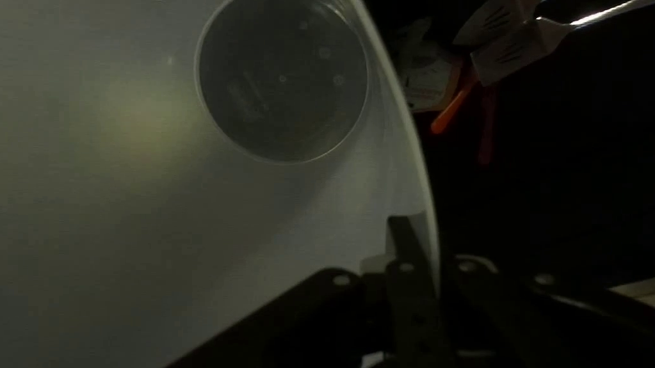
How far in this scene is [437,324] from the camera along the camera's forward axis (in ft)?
0.314

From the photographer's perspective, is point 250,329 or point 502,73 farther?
point 502,73

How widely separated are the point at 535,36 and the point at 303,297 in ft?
2.126

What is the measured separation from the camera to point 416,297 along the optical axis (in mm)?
108

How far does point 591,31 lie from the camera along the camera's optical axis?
623 millimetres

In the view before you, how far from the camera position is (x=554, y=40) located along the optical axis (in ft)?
2.105

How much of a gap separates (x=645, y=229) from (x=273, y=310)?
82.2 cm

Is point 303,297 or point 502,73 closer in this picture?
point 303,297

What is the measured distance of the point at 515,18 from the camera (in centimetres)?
64.0

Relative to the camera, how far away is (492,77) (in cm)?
67.1

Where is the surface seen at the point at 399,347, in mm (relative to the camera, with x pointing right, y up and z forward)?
(14, -31, 89)

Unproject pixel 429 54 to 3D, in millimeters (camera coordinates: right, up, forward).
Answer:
(146, 186, 673)

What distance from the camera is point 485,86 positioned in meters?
0.673

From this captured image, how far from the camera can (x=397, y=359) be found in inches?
3.41

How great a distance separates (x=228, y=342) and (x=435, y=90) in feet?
1.905

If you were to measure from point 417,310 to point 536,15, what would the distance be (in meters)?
0.648

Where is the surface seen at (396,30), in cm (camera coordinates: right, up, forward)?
(10.0, 22.4, 68.7)

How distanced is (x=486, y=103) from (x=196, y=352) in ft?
2.308

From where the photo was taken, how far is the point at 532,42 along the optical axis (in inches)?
25.58
